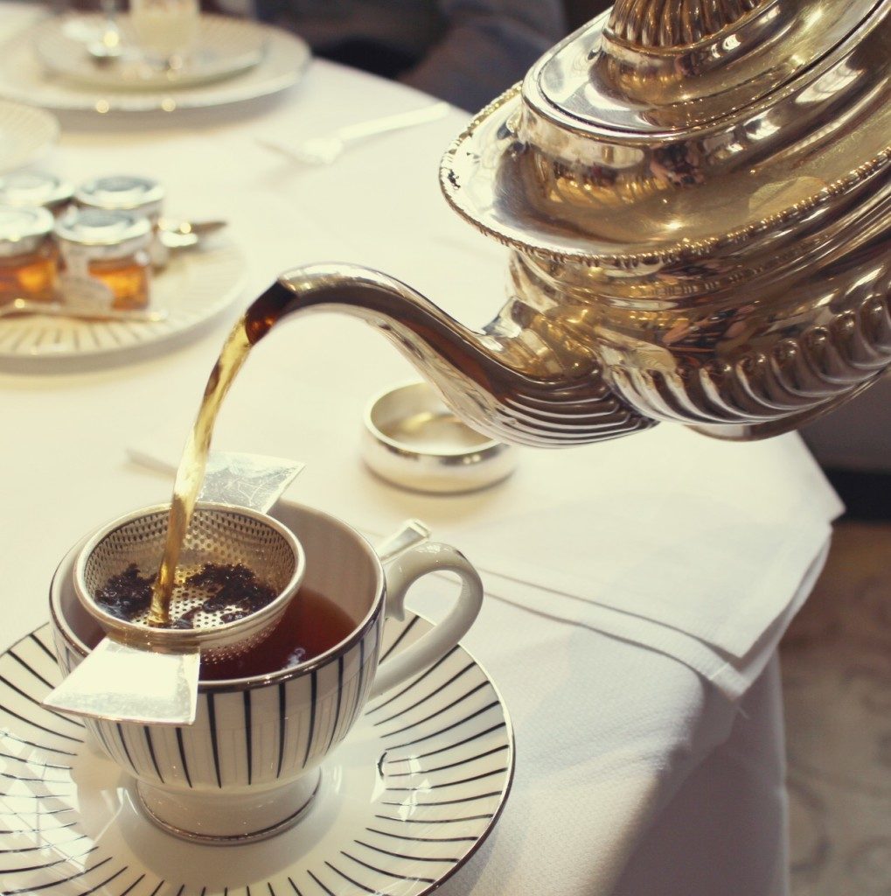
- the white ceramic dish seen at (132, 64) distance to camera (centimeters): 113
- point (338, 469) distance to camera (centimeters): 70
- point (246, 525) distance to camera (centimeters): 55
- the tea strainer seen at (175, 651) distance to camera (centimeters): 50
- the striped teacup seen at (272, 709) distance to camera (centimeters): 51
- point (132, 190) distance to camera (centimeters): 86
